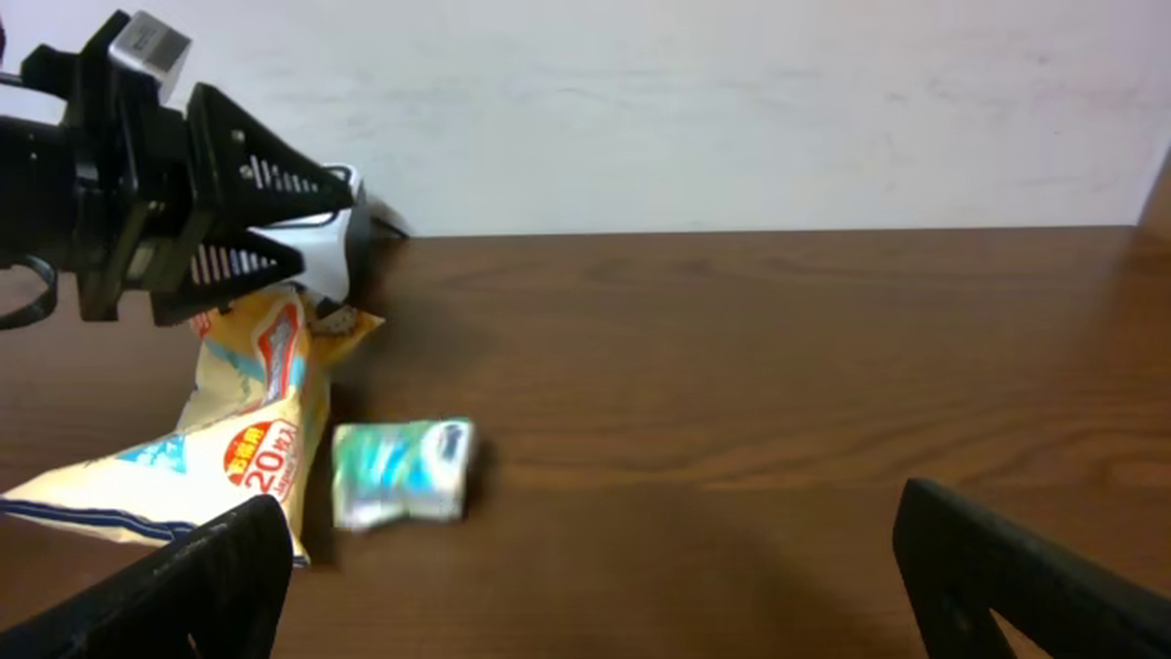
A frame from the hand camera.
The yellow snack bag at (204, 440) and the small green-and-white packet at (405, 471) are 9.3cm apart.
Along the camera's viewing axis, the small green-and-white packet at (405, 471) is 29.6cm out.
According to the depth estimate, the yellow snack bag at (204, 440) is 27.6cm from the camera.
